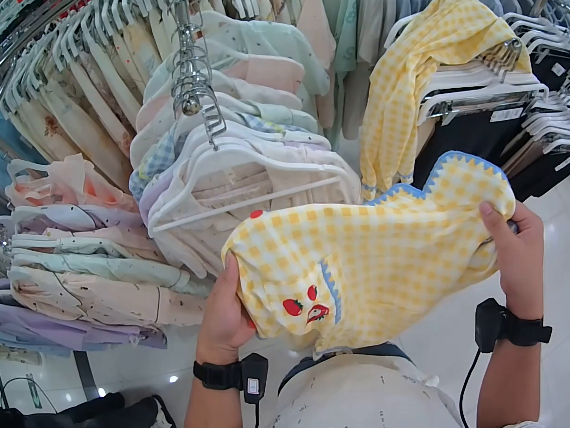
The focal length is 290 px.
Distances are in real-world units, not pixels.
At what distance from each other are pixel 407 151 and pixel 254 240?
1.152ft

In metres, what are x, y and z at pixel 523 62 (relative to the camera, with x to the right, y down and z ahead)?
(0.460, -0.321, 0.369)

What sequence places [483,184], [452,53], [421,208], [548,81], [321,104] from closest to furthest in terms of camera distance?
1. [483,184]
2. [421,208]
3. [452,53]
4. [548,81]
5. [321,104]

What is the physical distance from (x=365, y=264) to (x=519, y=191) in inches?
31.09

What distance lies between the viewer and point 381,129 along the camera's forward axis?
0.47m

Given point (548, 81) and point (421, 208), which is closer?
point (421, 208)

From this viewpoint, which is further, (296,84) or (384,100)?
(296,84)

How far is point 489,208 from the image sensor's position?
0.26 m

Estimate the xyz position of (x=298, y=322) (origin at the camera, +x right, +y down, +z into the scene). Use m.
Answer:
(0.013, 0.127, 0.321)

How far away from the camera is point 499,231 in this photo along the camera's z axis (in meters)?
0.24

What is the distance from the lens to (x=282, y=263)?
31.2 cm

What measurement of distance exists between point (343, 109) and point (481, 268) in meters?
0.82

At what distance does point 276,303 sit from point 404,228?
176mm

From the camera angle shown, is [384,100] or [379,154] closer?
[384,100]

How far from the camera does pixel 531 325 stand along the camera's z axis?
0.22 metres

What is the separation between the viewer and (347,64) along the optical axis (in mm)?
723

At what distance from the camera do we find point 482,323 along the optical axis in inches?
10.54

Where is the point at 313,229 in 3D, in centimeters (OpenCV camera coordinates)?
(3.2, 1.8, 33.2)

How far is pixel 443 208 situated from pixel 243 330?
299mm

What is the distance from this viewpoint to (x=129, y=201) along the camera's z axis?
2.240 ft

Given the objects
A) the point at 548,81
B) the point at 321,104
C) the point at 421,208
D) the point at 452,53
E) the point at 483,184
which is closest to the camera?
the point at 483,184

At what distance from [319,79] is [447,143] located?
1.074ft

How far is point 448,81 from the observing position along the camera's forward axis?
15.56 inches
